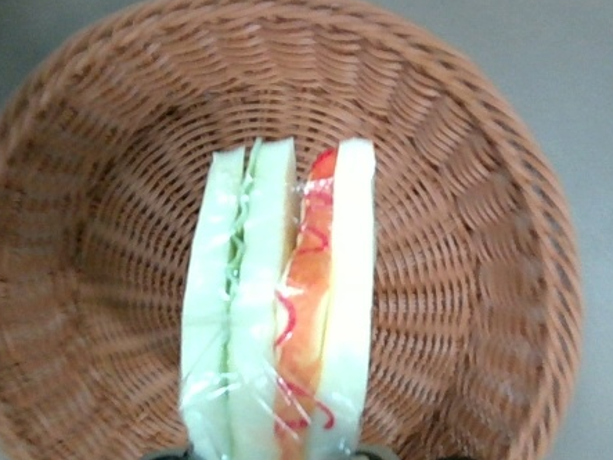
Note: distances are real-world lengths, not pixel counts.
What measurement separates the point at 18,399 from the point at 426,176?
0.233 meters

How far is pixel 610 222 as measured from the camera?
0.276m

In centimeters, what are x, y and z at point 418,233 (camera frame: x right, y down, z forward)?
(6.0, 0.2, 28.1)

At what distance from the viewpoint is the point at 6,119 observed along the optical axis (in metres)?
0.248

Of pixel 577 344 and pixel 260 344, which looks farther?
pixel 577 344

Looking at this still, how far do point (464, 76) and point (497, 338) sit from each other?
0.127 m

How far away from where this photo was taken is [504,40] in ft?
0.897

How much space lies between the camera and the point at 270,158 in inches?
5.78

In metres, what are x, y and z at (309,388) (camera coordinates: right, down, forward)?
(0.001, 0.036, 0.119)

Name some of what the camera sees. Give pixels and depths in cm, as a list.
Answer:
- sandwich (280,344): 12.2 cm

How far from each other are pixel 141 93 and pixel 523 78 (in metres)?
0.194

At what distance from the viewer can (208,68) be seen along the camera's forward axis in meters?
0.269

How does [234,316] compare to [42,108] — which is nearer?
[234,316]

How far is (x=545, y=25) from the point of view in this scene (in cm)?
27.0

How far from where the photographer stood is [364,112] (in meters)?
0.273

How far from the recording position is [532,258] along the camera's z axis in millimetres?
238

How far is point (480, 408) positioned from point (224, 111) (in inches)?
7.89

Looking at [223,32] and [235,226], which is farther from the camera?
[223,32]
